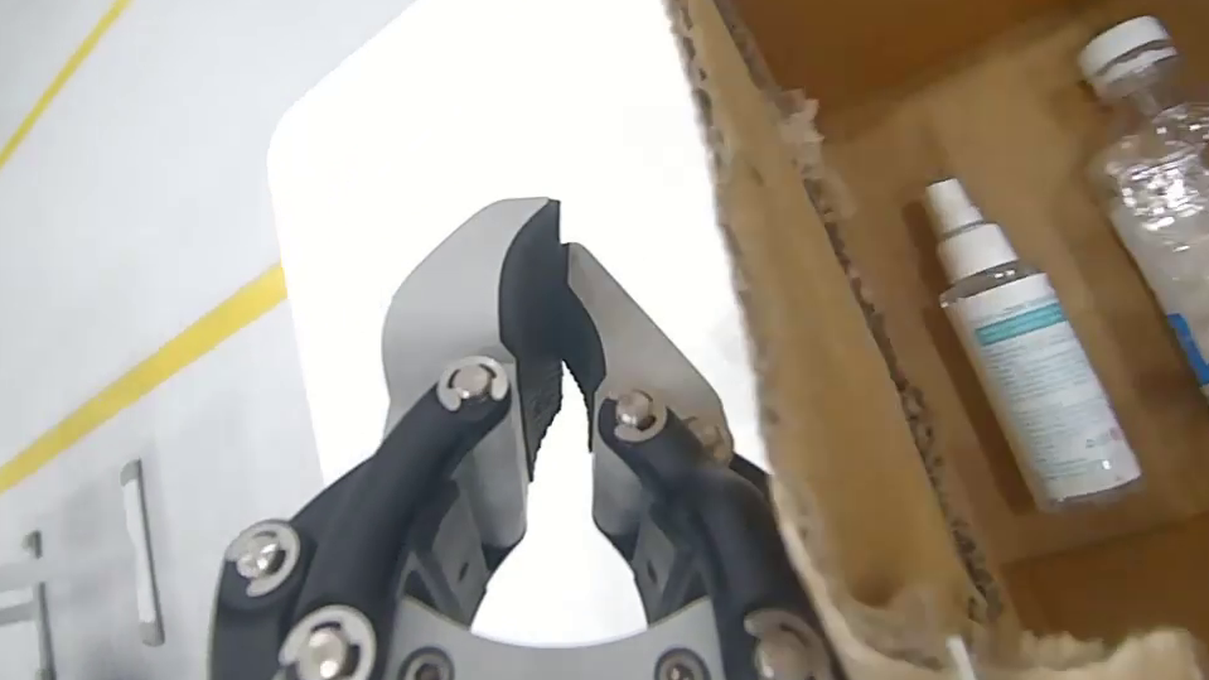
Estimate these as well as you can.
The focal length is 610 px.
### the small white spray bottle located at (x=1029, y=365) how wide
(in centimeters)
3.9 centimeters

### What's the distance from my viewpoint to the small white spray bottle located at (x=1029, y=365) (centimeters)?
23.2 centimeters

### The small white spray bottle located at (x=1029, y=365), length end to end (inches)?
5.5 inches

